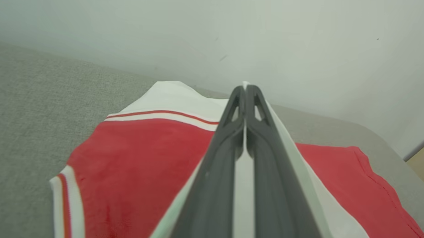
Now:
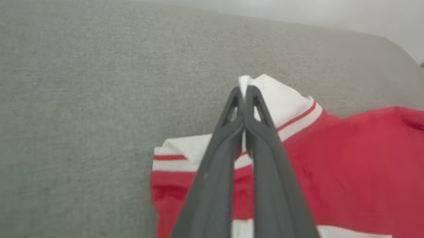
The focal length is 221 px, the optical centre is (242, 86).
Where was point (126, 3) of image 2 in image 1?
[89, 65]
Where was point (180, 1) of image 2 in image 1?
[160, 72]
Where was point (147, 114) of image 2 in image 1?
[40, 199]
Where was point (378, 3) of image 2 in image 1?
[356, 99]
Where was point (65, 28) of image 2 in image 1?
[2, 80]
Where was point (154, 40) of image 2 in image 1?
[100, 107]
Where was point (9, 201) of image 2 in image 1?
out of view
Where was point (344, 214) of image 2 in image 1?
out of view
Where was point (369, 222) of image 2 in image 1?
out of view
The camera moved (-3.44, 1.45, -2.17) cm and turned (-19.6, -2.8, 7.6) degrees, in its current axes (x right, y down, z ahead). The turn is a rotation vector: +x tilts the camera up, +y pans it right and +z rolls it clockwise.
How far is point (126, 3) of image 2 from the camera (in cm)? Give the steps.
Same point in image 1: (89, 65)
Lens distortion: small
Without the rotation = (89, 65) rotated by (19.6, 2.8, -7.6) degrees = (87, 7)
Parallax in x = 87 - 126 = -39 px
Pixels from centre = 87 - 242 = -155 px
Depth = (focal length * move right - pixels from centre * move ahead) / parallax = (221 * (-3.44) - (-155) * (-2.17)) / (-39) = (-760.24 - 336.35) / (-39) = -1096.59 / (-39) = 28.1 cm
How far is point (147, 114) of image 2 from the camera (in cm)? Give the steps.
Same point in image 1: (40, 199)
Lens distortion: too large to triangulate
Estimated depth: about 17.4 cm
